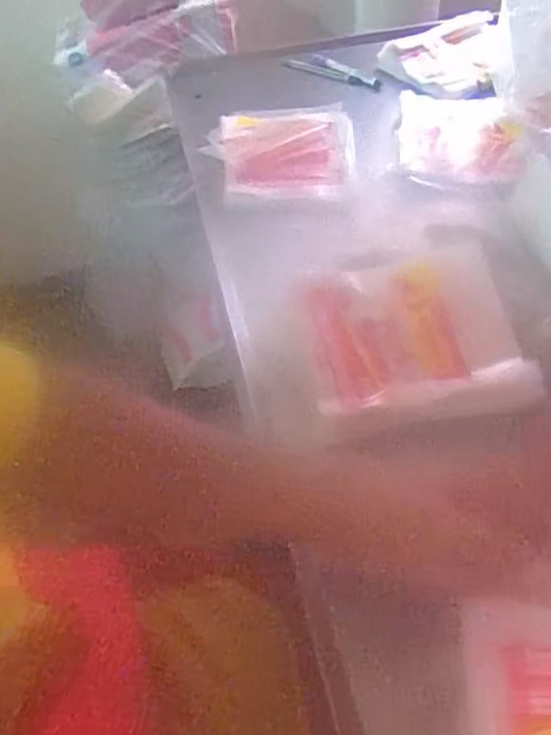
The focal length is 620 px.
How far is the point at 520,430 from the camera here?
18.79 inches

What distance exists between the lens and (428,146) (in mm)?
723

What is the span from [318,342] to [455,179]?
32.0 cm

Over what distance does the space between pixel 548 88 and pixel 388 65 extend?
0.714ft

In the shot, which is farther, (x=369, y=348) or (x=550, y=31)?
(x=550, y=31)

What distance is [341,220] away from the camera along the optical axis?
720mm

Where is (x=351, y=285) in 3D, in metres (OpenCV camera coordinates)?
(0.068, -0.074, 0.558)

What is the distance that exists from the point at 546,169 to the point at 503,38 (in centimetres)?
26.6

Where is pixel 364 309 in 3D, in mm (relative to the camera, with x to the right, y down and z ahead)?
(79, -52, 549)

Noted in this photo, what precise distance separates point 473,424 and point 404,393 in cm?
5.8

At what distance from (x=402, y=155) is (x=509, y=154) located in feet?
0.405

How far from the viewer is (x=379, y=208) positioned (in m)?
0.708

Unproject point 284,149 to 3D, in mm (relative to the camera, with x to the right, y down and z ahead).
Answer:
(11, -255, 718)

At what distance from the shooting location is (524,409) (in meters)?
0.483

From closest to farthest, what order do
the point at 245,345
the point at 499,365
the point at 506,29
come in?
1. the point at 499,365
2. the point at 245,345
3. the point at 506,29

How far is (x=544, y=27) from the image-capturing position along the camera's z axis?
0.669 m

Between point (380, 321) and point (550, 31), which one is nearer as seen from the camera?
point (380, 321)

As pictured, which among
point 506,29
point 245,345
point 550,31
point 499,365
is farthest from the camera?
point 506,29

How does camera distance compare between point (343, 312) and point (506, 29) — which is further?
point (506, 29)

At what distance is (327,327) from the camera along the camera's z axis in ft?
1.799

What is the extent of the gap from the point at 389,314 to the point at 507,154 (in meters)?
0.309

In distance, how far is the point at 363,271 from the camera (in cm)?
56.0

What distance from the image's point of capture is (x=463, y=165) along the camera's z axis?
29.15 inches
